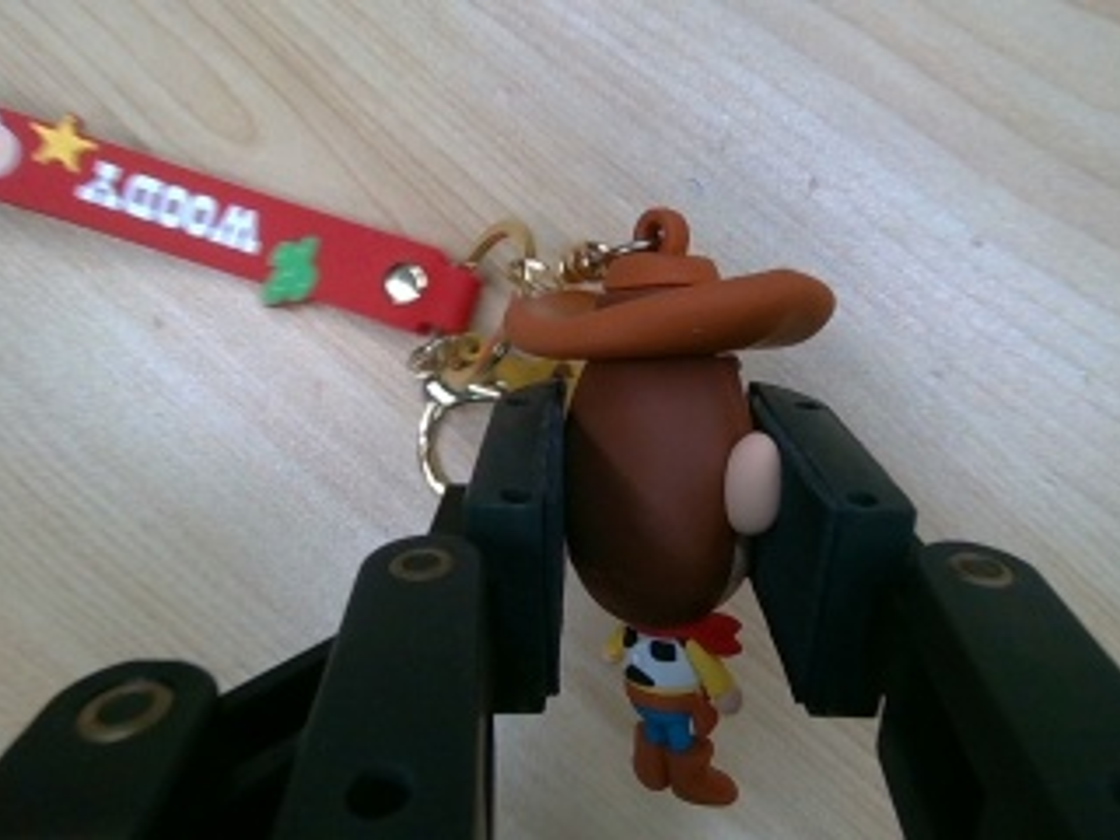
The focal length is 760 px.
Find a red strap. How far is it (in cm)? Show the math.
Pixel: (26, 162)
Endpoints: (178, 253), (204, 177)
Size in the image = √((204 - 178)² + (253 - 177)²) = 80 px
Physical size ≈ 1.5 cm
Depth = focal length · physical size / size in the image = 760 · 1.5 / 80 = 14.2 cm
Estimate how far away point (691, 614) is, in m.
0.089
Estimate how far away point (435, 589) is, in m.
0.067
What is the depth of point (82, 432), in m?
0.148
